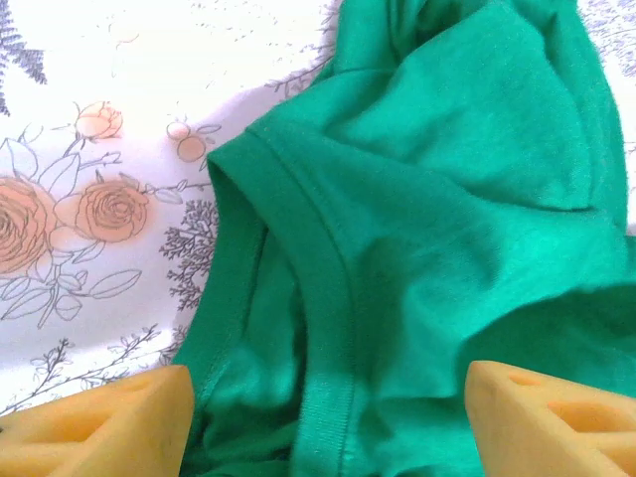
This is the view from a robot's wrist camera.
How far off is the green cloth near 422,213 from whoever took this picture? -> 0.135 metres
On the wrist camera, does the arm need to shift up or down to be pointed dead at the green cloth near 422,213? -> up
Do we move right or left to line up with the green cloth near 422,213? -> right
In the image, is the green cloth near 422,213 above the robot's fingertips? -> yes
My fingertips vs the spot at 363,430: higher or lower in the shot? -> higher
